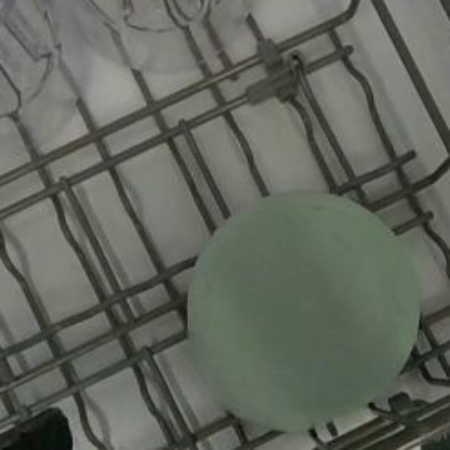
Operator: Would the light green cup @ column 305, row 297 mostly fit inside a crop of the image's right half?
Robot: yes
Operator: If this photo were printed on thin paper and viewed from the back against a light, which side would the light green cup @ column 305, row 297 be on, right or left?
Robot: left
Operator: Gust hitting the rack @ column 10, row 292 on its outward-facing side: would it move left or right in the photo?
Robot: right
